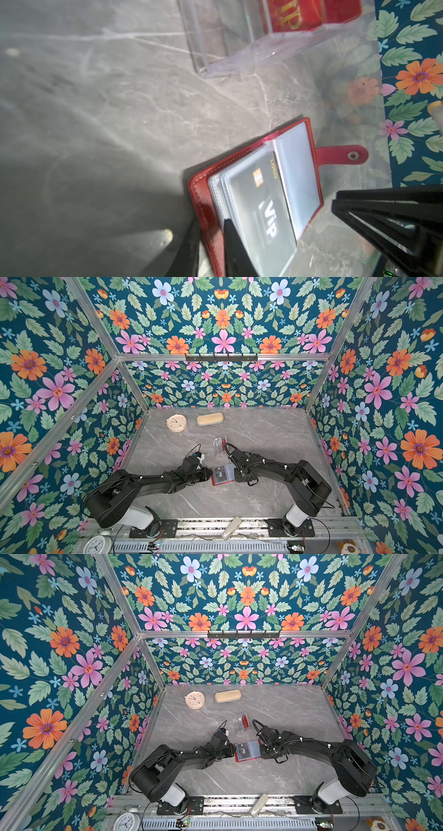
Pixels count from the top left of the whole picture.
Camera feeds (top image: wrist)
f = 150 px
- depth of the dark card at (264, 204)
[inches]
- approximately 4.8 inches
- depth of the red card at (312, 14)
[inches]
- approximately 4.0 inches
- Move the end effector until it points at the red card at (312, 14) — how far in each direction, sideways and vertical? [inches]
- 2.6 inches to the right, 4.4 inches up
